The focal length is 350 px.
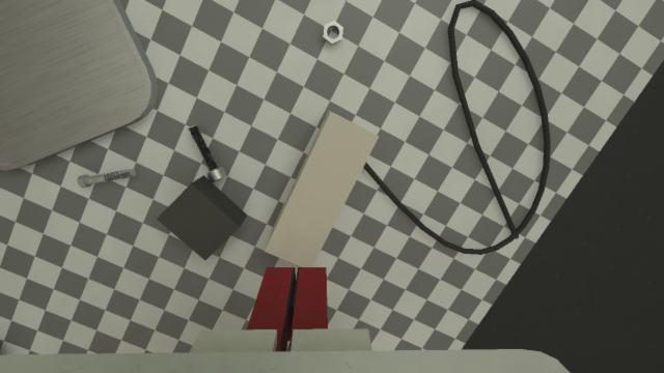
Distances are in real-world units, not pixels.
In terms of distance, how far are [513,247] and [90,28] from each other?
0.348 metres

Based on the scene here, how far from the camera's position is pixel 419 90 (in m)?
0.254

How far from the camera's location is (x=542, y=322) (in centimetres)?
110.9

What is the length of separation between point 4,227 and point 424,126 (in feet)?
1.070

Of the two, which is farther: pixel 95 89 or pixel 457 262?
pixel 457 262

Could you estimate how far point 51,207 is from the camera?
0.265 meters

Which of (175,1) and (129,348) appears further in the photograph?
(129,348)

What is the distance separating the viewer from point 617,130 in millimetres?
969

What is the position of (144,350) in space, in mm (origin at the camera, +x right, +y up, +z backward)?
(-158, -139, -297)

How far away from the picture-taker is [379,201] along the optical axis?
0.897 feet

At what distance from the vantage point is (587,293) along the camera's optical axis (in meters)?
1.090

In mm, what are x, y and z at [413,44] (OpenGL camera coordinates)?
(57, 100, -246)

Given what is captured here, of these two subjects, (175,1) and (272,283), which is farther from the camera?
(175,1)

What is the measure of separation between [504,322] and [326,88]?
112.8 cm

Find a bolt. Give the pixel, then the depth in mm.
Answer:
(206,155), 251 mm

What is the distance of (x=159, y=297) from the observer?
0.286 metres

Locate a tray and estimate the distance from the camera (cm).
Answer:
(67, 77), 24.0 cm

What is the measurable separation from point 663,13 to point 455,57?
150 mm

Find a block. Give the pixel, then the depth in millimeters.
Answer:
[321, 190], 225 millimeters

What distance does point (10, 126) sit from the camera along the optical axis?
247 millimetres

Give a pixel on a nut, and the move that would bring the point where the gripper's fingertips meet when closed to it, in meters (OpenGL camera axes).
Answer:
[337,27], offset (0.018, 0.145, -0.095)
